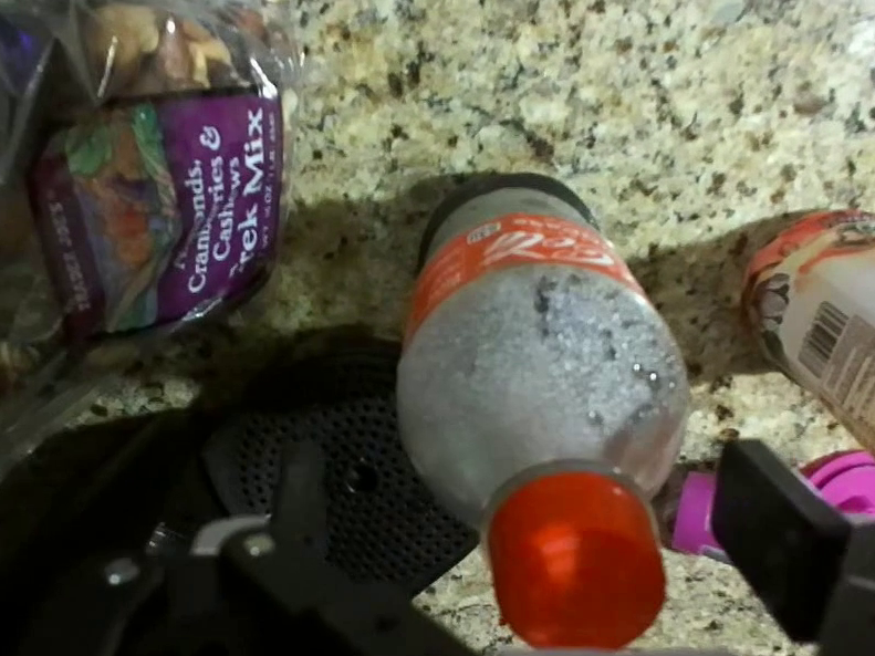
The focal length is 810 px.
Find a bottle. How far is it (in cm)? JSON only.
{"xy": [540, 388], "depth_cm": 16.5}
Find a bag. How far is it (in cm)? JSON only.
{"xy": [73, 123], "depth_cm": 21.1}
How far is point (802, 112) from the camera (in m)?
0.305
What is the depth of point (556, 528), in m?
0.137
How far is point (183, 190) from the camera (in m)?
0.238
